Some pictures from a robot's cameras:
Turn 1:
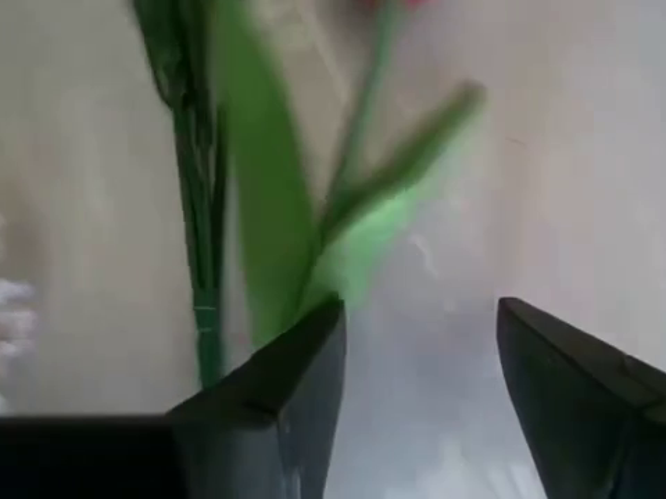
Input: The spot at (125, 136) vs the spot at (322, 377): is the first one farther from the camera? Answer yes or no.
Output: yes
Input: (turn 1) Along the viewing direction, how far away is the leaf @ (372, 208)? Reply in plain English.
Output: The leaf @ (372, 208) sits about 0.120 m away.
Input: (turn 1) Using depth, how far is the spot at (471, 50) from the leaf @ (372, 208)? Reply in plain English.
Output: approx 0.054 m
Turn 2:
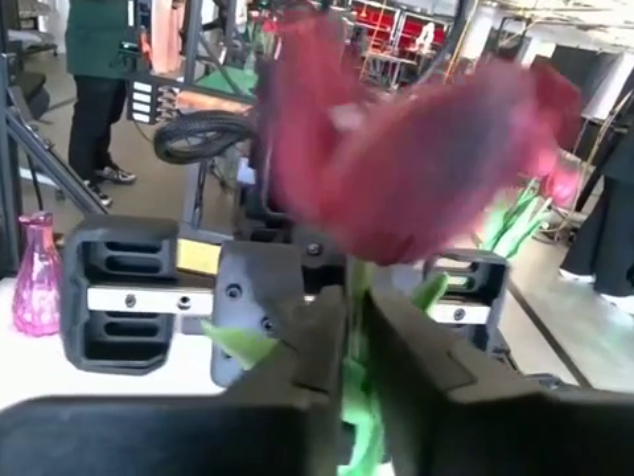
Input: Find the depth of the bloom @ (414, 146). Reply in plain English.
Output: Depth: 0.087 m.
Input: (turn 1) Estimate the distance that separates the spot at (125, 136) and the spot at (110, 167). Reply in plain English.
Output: I'd say 0.009 m.
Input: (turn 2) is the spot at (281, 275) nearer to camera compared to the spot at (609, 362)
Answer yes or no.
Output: yes
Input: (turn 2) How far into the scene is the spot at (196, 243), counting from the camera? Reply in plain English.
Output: The camera is 0.756 m from the spot at (196, 243).
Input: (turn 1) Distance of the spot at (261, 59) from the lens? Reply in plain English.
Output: 0.122 m, roughly.
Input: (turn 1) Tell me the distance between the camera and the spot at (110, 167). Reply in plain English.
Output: It's about 0.127 m away.
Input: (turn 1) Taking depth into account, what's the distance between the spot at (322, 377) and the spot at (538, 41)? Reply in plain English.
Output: That's roughly 0.111 m.
